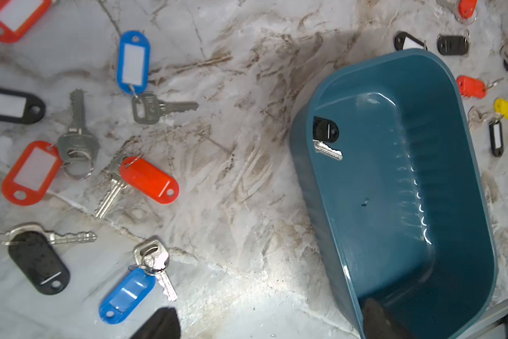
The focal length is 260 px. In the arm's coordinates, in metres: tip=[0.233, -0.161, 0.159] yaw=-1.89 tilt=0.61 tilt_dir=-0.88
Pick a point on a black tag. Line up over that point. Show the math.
Black tag: pixel (326, 134)
Spot straight below the gripper: (215, 237)
Error right in the picture ≈ 0.108 m
Error up in the picture ≈ 0.090 m
Picture right, in the arm's axes = (cos(yaw), sin(yaw)) = (cos(-1.89), sin(-1.89)) = (-0.314, -0.949)
Picture up, in the arm's axes = (-sin(yaw), cos(yaw)) = (0.949, -0.314)
Move = error right * picture right + error up * picture up = 0.108 * (-0.314, -0.949) + 0.090 * (0.949, -0.314) = (0.051, -0.131) m
Target = tip + move = (0.233, -0.161) + (0.051, -0.131) = (0.284, -0.292) m
Length of the move = sqrt(0.051^2 + (-0.131)^2) = 0.141 m
Lined up to begin with (within 0.02 m)? 0.141 >= 0.02, so no
